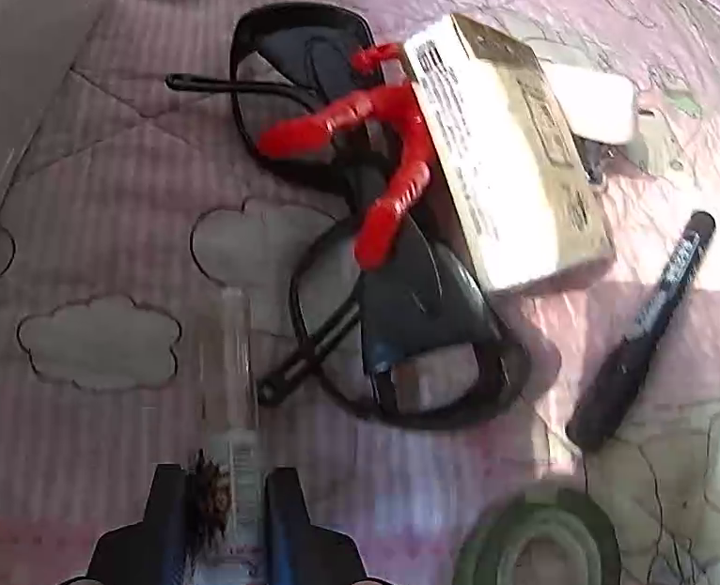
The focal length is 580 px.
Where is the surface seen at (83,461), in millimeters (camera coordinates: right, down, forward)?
(-60, 38, 113)

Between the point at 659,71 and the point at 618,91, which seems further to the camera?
the point at 659,71

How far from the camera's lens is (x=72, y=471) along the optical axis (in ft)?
0.365

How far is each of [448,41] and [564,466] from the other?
4.69 inches

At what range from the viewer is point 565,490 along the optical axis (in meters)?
0.143

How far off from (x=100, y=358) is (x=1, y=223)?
0.052 metres

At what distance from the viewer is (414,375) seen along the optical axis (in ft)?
0.465

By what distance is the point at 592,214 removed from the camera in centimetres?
16.9

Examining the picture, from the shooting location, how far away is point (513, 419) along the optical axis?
15.2 cm

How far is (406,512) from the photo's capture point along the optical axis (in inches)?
5.15

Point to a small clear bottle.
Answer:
[233, 439]

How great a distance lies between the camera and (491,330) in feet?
0.458

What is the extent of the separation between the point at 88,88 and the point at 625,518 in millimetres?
215

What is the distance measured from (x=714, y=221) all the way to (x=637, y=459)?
0.127 m

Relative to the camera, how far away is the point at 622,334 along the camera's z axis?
0.597ft

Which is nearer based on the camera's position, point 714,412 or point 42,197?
point 42,197

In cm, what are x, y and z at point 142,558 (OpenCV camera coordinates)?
(-3.4, 4.3, 8.1)

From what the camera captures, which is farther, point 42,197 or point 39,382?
point 42,197
